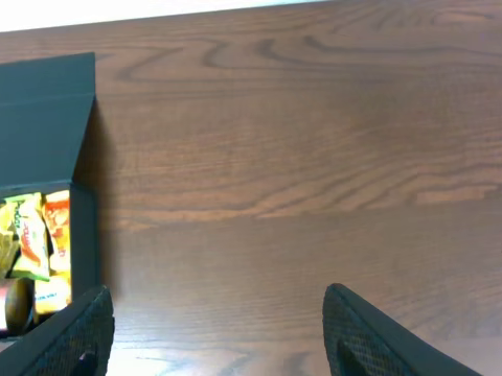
Checking alignment with the packet seen at <31, 265>: does the arm go left or right?
=> left
What is the remaining forward travel for the fingers to reach the packet seen at <31, 265> in centimeters?
=> 28.4 centimetres
